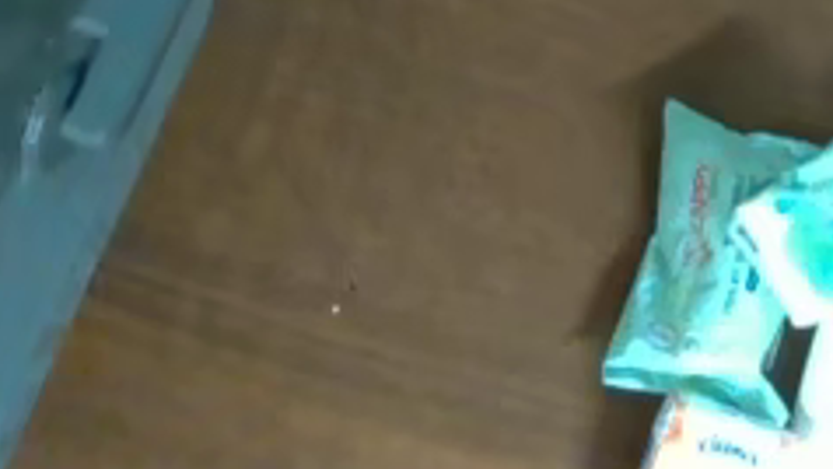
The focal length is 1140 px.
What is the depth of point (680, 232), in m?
0.477
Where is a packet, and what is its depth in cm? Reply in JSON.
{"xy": [698, 330], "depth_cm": 46.0}
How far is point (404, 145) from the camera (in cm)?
49.2
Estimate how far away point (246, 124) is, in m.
0.481
